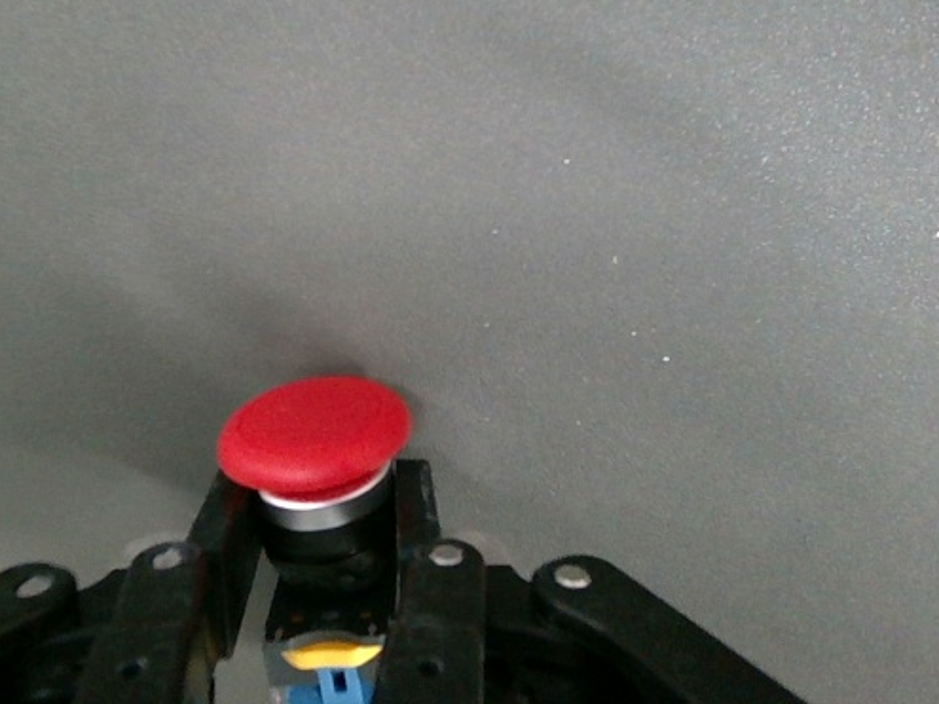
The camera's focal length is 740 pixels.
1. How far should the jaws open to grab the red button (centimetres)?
3.6
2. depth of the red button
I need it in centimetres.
13.8
